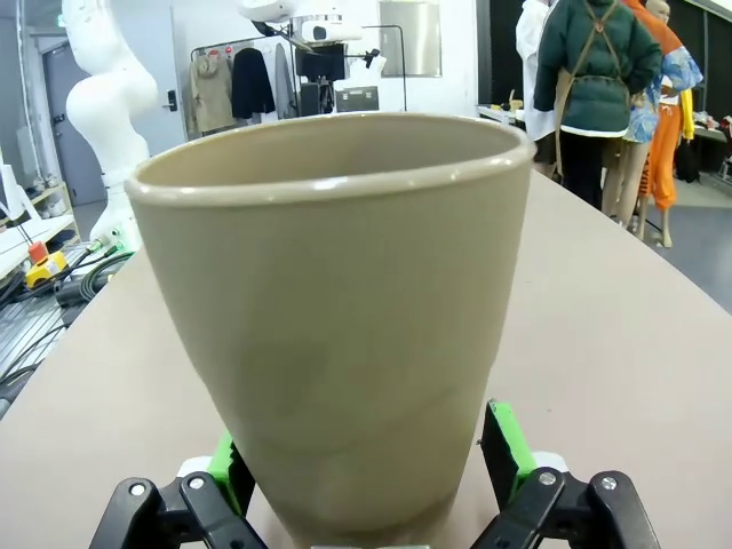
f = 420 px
**Question:** What's the depth of the spot at pixel column 610, row 154 in this frame? I need it in inches. Return JSON.
**Answer:** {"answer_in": 70.2}

**Question:** Camera-to-spot at pixel column 26, row 297 range? I need it in inches. Return JSON.
**Answer:** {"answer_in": 24.4}

**Question:** Distance of the spot at pixel column 17, row 335 from the lens? I need it in inches. Return JSON.
**Answer:** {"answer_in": 21.7}

**Question:** How far back from the lens is the spot at pixel column 567, row 339? I need it in inches. Return JSON.
**Answer:** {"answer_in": 10.5}

**Question:** Can you tell how far the spot at pixel column 181, row 511 is from the camera? I need it in inches. Return JSON.
**Answer:** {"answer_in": 3.4}

**Question:** Can you tell how much farther the camera is from the spot at pixel column 136, row 81 than from the spot at pixel column 629, row 492? I need it in inches. Return JSON.
**Answer:** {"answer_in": 22.7}

**Question:** Can you estimate how far the spot at pixel column 567, row 339 is from the spot at pixel column 17, row 335? I need it in inches. Return JSON.
**Answer:** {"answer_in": 32.6}

